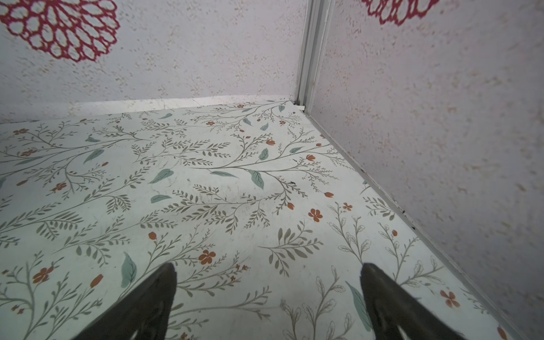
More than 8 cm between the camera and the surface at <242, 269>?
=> yes
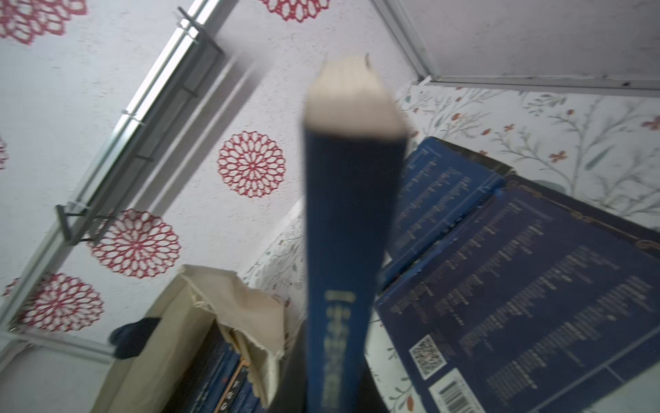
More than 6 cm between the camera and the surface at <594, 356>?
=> yes
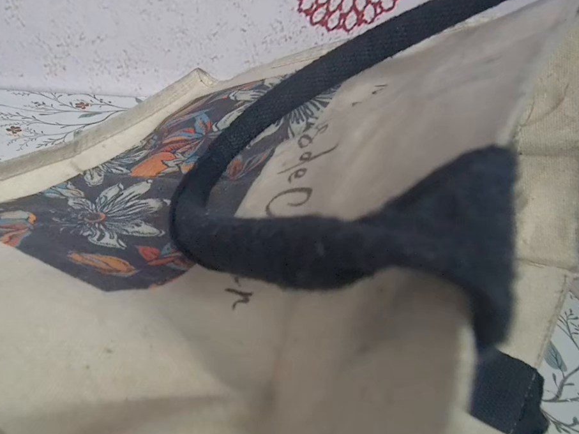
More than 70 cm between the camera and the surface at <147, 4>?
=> no
